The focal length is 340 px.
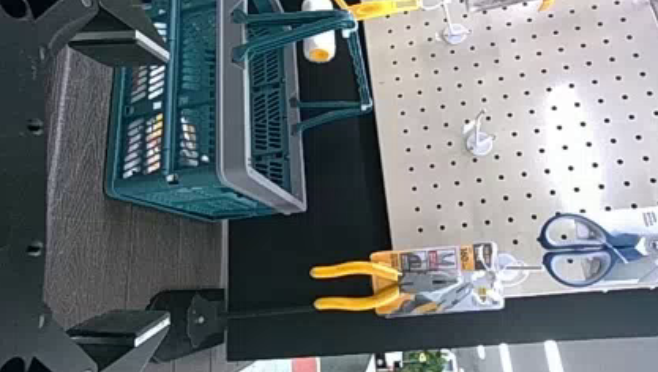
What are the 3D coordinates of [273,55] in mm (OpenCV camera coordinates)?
(-91, -216, 567)

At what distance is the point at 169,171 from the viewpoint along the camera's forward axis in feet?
1.114

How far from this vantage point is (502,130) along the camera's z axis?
0.471 metres

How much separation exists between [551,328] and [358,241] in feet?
0.895

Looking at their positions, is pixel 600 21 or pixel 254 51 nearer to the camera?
pixel 254 51

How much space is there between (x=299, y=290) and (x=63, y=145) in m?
0.338

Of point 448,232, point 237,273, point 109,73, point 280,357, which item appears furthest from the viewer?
point 237,273

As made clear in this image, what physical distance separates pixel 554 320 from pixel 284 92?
0.497 meters

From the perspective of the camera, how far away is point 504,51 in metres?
0.498

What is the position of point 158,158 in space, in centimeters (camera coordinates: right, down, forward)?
(-17.4, -2.8, 35.1)

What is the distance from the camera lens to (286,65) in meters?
0.557

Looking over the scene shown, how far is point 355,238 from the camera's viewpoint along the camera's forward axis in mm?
504

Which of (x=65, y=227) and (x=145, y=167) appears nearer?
(x=65, y=227)

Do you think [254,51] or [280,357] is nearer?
[254,51]

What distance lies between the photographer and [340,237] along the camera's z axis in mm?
510

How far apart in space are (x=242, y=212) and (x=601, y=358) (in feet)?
9.351

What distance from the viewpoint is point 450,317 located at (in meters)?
0.462

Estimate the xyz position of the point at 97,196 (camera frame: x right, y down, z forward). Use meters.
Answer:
(-0.231, 0.010, 0.342)

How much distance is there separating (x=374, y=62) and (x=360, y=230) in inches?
10.44

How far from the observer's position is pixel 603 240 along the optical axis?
0.337 metres

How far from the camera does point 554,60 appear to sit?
1.571 ft

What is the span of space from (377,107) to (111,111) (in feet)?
1.134

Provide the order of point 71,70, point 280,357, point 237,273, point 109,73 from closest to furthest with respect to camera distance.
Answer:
1. point 71,70
2. point 109,73
3. point 280,357
4. point 237,273
